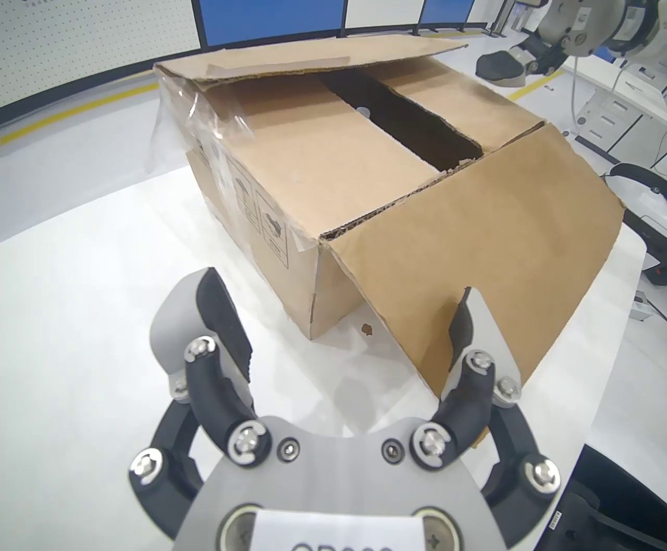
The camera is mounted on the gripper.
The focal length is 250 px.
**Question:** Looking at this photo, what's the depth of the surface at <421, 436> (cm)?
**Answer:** around 6.0 cm

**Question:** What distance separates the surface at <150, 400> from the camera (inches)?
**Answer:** around 8.4 in

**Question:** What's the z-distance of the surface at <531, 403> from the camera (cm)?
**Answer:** around 25.7 cm

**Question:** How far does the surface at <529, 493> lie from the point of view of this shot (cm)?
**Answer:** around 6.0 cm

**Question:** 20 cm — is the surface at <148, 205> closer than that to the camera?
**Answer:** no

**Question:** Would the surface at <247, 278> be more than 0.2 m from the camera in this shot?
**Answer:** yes

